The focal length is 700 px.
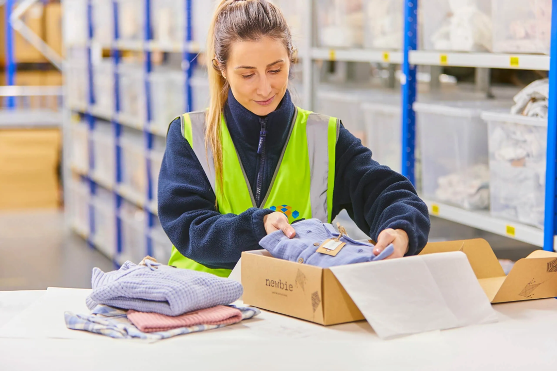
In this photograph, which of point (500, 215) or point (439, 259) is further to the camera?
point (500, 215)

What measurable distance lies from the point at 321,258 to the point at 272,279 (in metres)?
0.11

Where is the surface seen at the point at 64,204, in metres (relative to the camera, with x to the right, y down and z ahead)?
(-2.24, 0.20, 7.37)

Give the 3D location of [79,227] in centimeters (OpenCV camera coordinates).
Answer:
(-180, 38, 635)

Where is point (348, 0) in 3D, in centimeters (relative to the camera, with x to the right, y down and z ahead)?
(31, -81, 310)

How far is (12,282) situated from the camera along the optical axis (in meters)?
4.88

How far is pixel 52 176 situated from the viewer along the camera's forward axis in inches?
312

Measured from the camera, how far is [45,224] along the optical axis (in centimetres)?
679

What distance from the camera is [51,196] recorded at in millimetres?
7855

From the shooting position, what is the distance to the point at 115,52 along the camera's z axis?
5500 mm

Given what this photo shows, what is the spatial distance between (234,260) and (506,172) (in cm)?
113

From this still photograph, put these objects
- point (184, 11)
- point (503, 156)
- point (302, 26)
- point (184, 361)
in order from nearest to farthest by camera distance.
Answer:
point (184, 361), point (503, 156), point (302, 26), point (184, 11)

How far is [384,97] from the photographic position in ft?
10.4

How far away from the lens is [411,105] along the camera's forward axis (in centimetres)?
277

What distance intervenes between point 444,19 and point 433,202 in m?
0.69

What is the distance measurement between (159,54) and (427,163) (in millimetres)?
3569

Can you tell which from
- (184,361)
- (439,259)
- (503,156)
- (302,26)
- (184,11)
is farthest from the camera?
(184,11)

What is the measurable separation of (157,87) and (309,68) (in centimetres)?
175

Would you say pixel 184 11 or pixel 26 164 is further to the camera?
pixel 26 164

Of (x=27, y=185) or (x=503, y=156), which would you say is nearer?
(x=503, y=156)

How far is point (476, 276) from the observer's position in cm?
158

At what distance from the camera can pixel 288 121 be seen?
6.23ft

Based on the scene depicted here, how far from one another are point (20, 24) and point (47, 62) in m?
0.96
